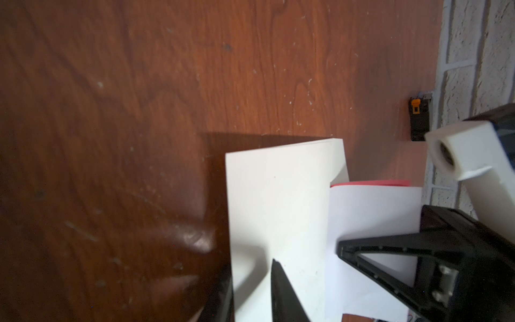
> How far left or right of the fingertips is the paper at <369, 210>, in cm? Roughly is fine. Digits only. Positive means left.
-10
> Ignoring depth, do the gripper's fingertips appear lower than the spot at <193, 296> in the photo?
no
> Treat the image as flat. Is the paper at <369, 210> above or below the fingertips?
above
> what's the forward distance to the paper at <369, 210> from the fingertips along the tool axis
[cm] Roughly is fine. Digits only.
6
